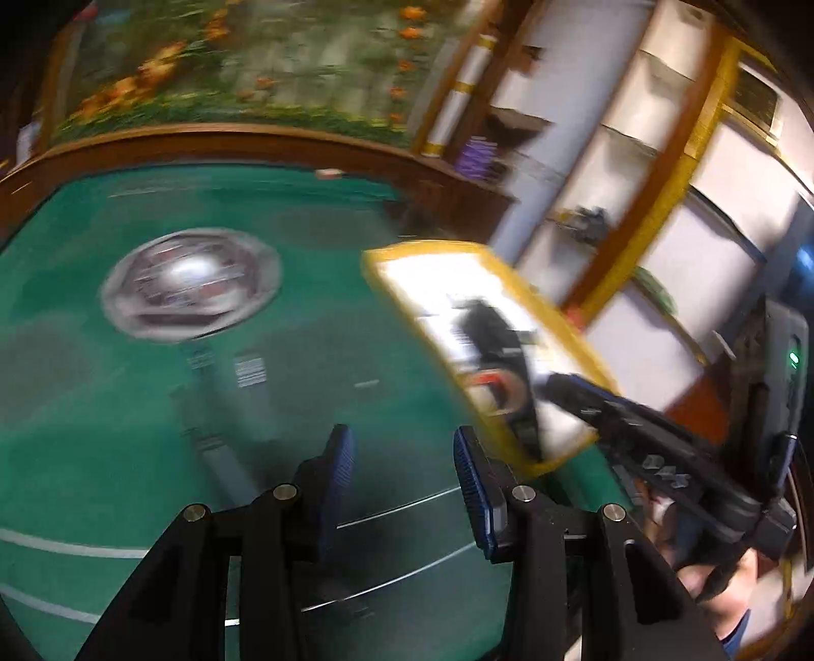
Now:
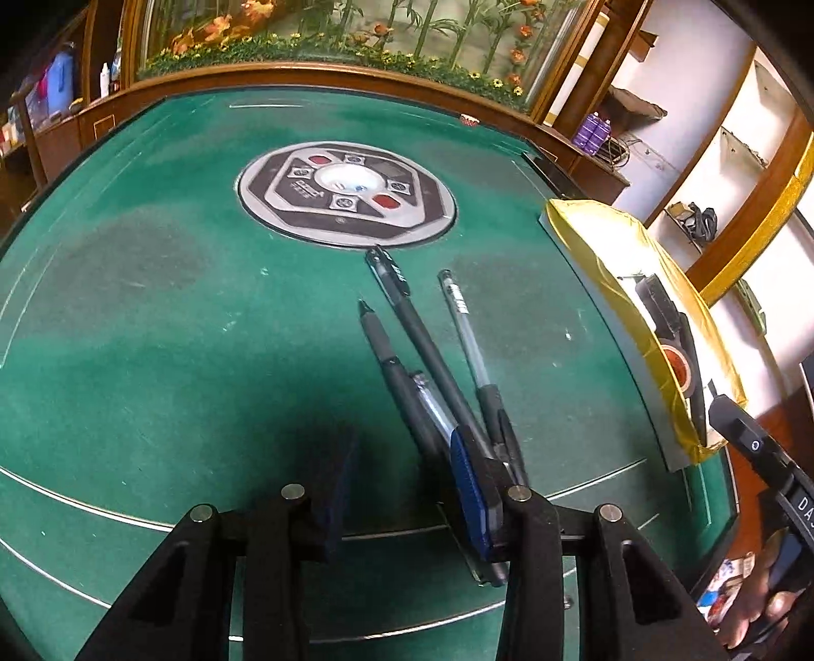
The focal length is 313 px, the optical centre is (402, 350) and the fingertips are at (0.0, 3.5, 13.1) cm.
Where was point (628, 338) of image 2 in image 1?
[443, 372]
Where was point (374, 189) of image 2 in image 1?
[204, 279]
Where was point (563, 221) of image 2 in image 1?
[377, 272]
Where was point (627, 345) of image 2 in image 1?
[443, 379]
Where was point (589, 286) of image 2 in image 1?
[406, 329]
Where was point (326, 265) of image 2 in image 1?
[158, 360]
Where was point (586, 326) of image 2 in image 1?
[398, 368]
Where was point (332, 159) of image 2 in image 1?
[180, 252]
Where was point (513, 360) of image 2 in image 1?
[306, 415]
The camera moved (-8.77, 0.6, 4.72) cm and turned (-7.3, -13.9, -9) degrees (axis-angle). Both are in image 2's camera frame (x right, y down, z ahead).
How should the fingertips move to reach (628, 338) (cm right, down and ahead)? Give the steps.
In image 1: (443, 372)
Lens distortion: too large to triangulate
Depth by eye ~ 21.3 cm
Right of the camera ~ 19.0 cm
Down from the camera ~ -1.0 cm
From the fingertips = (right, down, depth) - fingertips = (19.0, -1.0, 21.3) - (0.0, 3.5, 13.1) = (19.0, -4.5, 8.2) cm
Between the fingers? no
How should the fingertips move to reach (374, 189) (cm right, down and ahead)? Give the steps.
In image 1: (204, 279)
Lens distortion: too large to triangulate
Depth by eye ~ 24.1 cm
Right of the camera ~ -2.4 cm
Down from the camera ~ -13.8 cm
From the fingertips = (right, down, depth) - fingertips = (-2.4, -13.8, 24.1) - (0.0, 3.5, 13.1) = (-2.4, -17.3, 11.0) cm
Between the fingers? no
